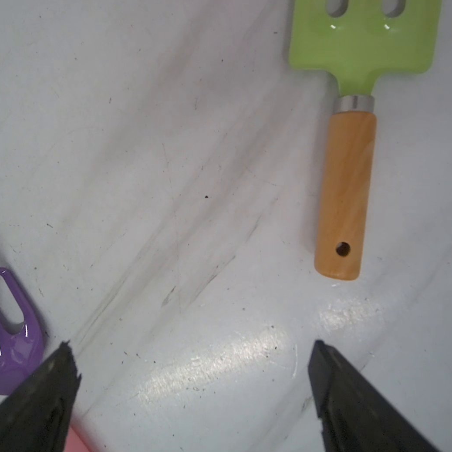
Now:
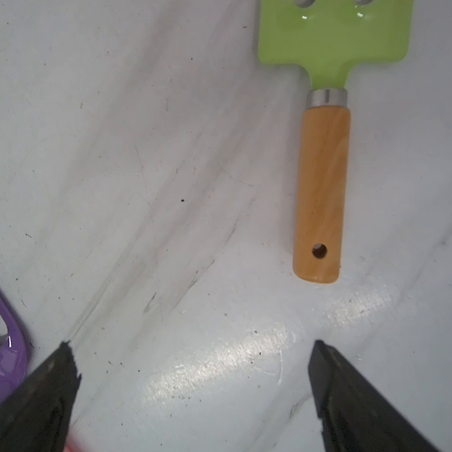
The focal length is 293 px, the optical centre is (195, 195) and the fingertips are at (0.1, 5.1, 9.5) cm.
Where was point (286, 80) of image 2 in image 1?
[314, 85]
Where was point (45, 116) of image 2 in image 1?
[72, 109]
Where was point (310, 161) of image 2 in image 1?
[337, 163]
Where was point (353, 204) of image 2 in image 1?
[374, 206]
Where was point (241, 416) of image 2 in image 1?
[254, 409]
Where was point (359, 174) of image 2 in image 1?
[381, 178]
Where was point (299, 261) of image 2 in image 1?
[322, 259]
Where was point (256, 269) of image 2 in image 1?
[276, 266]
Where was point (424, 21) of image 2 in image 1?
[448, 36]
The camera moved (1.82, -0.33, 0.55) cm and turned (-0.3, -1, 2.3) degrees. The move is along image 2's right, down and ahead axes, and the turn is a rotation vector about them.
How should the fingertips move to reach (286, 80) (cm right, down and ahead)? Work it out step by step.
Match in image 1: (314, 85)
Lens distortion: small
Without the rotation = (314, 85) rotated by (0.3, 1, -2.3) degrees = (316, 78)
Parallax in x = 316 − 286 = 30 px
Pixels from centre = 316 − 195 = 121 px
Depth = (focal length × move right − pixels from centre × move ahead) ÷ parallax = (293 × 1.82 − 121 × 0.55) ÷ 30 = (533.26 − 66.55) ÷ 30 = 466.71 ÷ 30 = 15.6 cm
Right of the camera ≈ 4.8 cm
Down from the camera ≈ -5.7 cm
From the fingertips = (right, down, depth) − fingertips = (4.8, -5.7, 15.6) − (0.1, 5.1, 9.5) = (4.7, -10.8, 6.1) cm
Between the fingers? no
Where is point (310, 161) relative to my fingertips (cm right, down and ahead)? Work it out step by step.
Match in image 1: (337, 163)
Lens distortion: small
Without the rotation = (337, 163) rotated by (0.3, 1, -2.3) degrees = (342, 155)
Parallax in x = 342 − 310 = 32 px
Pixels from centre = 342 − 195 = 147 px
Depth = (focal length × move right − pixels from centre × move ahead) ÷ parallax = (293 × 1.82 − 147 × 0.55) ÷ 32 = (533.26 − 80.85) ÷ 32 = 452.41 ÷ 32 = 14.1 cm
Right of the camera = (x − centre x) × depth ÷ focal length = (310 − 195) × 14.1 ÷ 293 = 5.5 cm
Down from the camera = (y − centre y) × depth ÷ focal length = (161 − 195) × 14.1 ÷ 293 = -1.6 cm
From the fingertips = (right, down, depth) − fingertips = (5.5, -1.6, 14.1) − (0.1, 5.1, 9.5) = (5.4, -6.7, 4.6) cm
Between the fingers? no
